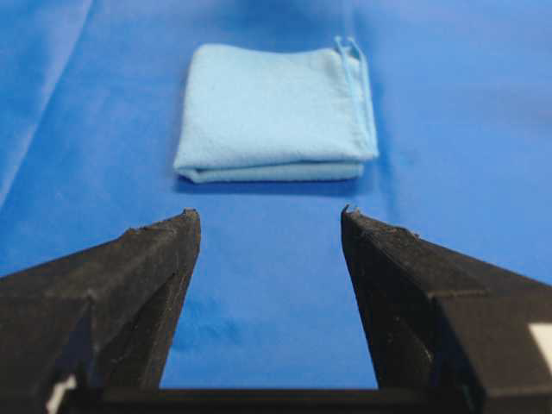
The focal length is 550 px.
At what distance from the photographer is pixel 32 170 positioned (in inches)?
16.35

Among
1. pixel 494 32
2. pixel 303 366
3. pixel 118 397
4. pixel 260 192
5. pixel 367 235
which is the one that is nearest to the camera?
pixel 118 397

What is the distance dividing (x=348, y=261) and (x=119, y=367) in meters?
0.07

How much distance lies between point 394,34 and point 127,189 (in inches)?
11.82

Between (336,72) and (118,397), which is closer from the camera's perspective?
(118,397)

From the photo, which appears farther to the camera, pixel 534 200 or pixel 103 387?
pixel 534 200

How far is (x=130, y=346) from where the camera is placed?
0.13 metres

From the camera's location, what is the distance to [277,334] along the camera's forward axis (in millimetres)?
328

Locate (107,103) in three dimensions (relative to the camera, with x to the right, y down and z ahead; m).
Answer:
(-0.135, -0.085, 0.466)

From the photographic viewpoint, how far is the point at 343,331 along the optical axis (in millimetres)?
328

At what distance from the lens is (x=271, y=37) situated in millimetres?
528

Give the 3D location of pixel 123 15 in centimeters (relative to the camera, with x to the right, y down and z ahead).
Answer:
(-14.4, -19.0, 55.4)

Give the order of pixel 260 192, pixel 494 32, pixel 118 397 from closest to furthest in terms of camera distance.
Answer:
pixel 118 397 < pixel 260 192 < pixel 494 32

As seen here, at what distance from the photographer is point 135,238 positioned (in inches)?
5.08

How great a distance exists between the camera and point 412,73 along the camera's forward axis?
48.5 centimetres

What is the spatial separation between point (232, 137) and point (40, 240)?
15.6 centimetres

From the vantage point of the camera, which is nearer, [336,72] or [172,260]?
[172,260]

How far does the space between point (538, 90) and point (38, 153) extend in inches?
16.42

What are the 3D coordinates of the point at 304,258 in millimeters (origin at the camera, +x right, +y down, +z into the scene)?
(25, 36, 362)

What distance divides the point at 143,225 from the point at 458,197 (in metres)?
0.22

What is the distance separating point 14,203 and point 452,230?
30.8cm

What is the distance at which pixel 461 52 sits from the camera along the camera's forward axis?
0.51m

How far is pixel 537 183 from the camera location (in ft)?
1.30
